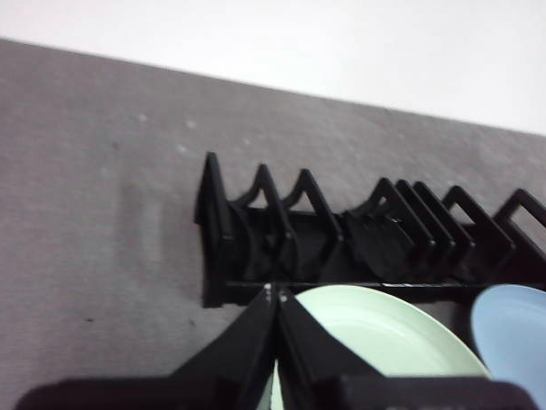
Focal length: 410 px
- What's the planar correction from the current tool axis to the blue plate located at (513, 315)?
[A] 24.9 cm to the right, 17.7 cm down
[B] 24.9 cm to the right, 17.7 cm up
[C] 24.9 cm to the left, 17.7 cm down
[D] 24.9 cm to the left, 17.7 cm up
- A
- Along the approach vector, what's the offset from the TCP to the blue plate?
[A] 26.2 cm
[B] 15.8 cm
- A
